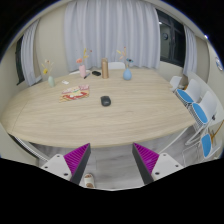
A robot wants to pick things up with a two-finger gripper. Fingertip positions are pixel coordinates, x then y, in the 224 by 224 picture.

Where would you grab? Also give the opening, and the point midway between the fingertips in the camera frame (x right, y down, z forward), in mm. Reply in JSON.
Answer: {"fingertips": [[99, 102], [111, 100]], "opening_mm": 79, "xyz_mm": [-42, -66, 569]}

